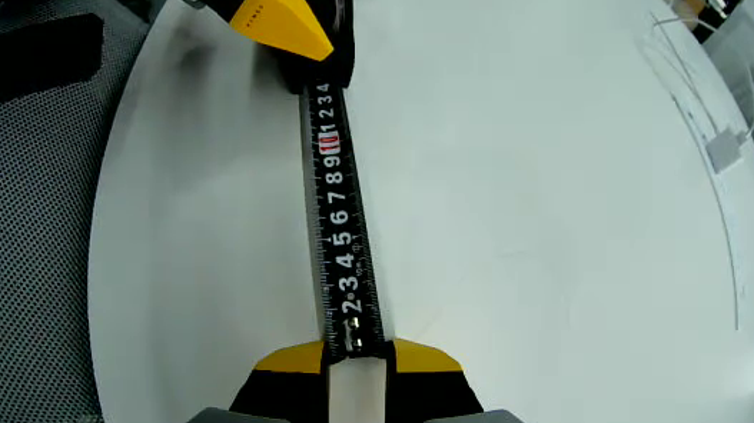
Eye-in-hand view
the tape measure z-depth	11 centimeters
